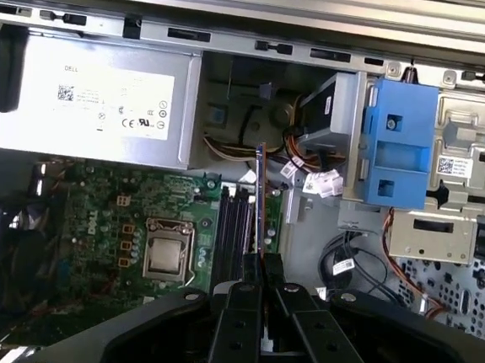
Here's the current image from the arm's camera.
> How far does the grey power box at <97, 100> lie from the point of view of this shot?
The grey power box at <97, 100> sits about 21.9 centimeters away.
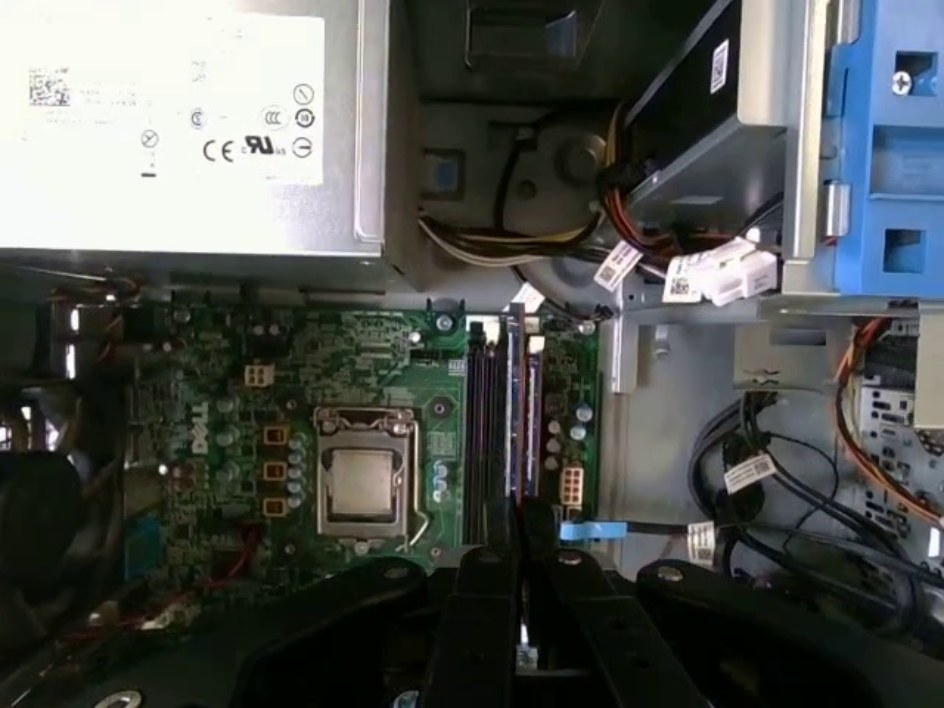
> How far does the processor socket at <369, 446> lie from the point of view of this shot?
The processor socket at <369, 446> sits about 29.3 centimeters away.
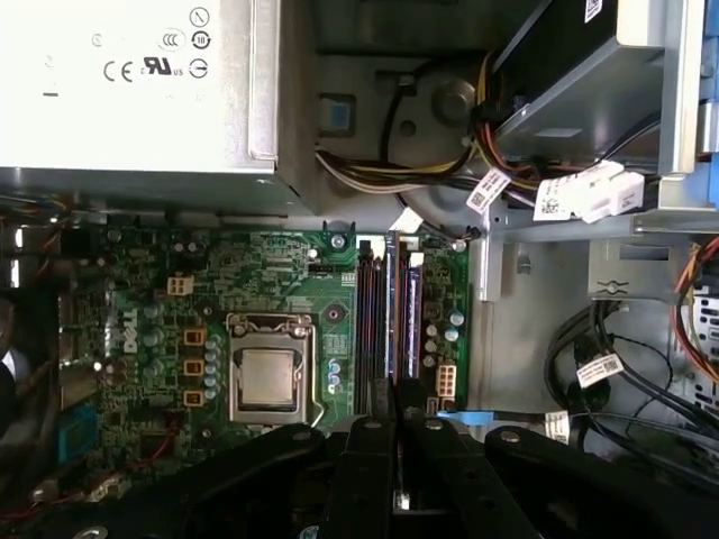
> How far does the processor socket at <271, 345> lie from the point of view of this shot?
The processor socket at <271, 345> sits about 26.2 centimeters away.
